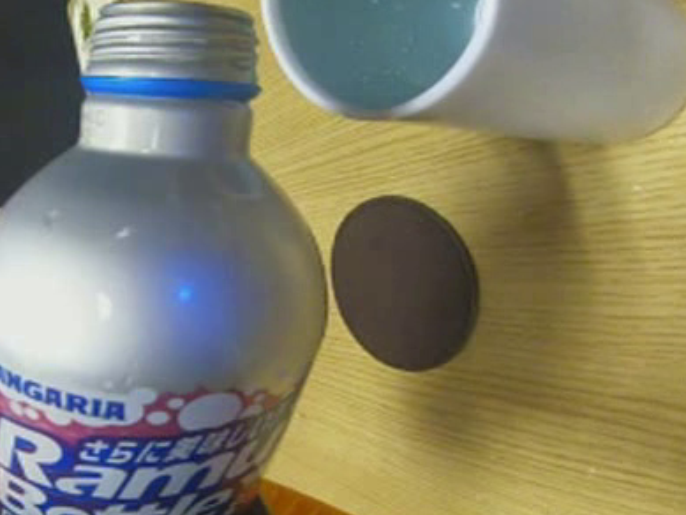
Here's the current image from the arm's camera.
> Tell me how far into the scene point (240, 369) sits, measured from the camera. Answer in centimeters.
About 8.3 cm.
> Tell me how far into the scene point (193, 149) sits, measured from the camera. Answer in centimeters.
About 8.3 cm.
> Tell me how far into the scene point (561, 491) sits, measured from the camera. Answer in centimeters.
About 17.5 cm.
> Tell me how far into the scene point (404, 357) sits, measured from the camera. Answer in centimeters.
About 23.2 cm.
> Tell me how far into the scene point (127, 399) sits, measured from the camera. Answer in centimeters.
About 7.5 cm.
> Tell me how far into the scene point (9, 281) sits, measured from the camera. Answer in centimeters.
About 7.3 cm.
